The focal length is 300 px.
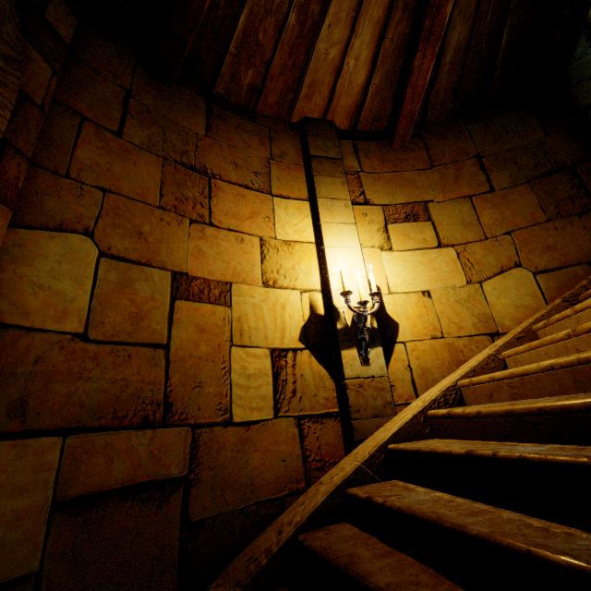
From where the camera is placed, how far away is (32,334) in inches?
71.7

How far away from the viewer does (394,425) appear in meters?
2.59

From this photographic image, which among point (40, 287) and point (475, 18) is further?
point (475, 18)

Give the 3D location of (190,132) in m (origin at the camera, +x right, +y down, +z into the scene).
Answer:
(-1.20, -1.86, 3.38)

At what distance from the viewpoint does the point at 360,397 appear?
9.27 ft

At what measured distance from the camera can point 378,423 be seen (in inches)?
109

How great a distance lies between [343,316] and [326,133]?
280 cm

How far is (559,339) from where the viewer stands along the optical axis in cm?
215

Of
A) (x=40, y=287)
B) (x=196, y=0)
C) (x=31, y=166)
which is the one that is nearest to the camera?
(x=40, y=287)

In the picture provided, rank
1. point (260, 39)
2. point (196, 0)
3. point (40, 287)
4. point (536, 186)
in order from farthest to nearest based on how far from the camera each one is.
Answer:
point (536, 186) → point (260, 39) → point (196, 0) → point (40, 287)

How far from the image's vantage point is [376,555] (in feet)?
5.24

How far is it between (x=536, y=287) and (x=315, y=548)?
3.53m

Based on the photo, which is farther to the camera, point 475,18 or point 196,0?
point 475,18

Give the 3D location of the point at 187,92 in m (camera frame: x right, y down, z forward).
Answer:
(-1.31, -2.46, 3.59)

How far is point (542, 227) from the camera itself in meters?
3.63

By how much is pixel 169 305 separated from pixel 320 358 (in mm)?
1528

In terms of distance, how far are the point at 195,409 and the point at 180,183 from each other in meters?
2.20

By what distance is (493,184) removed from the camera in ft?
13.2

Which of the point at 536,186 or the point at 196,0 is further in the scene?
the point at 536,186

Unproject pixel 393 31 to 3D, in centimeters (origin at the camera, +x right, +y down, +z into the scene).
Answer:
(115, -309, 346)

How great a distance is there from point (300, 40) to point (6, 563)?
497cm

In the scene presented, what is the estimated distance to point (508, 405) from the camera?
182cm

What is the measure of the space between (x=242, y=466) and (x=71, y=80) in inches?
141
